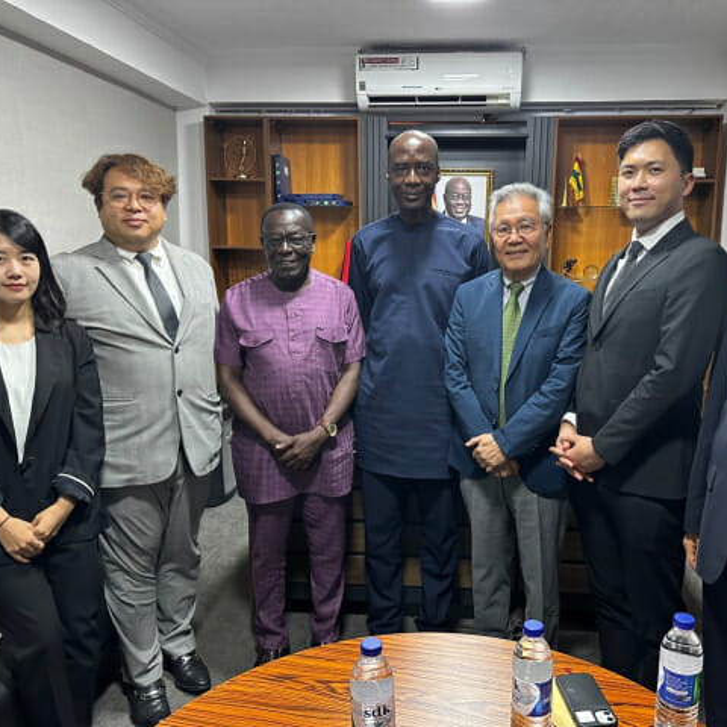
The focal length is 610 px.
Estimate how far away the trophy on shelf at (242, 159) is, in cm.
466.4
